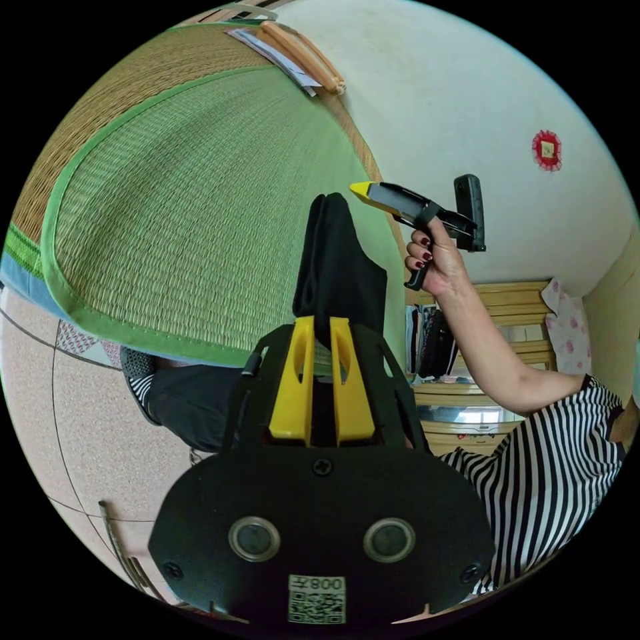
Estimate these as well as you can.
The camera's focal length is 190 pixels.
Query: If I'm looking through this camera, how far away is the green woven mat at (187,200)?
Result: 5.5 inches
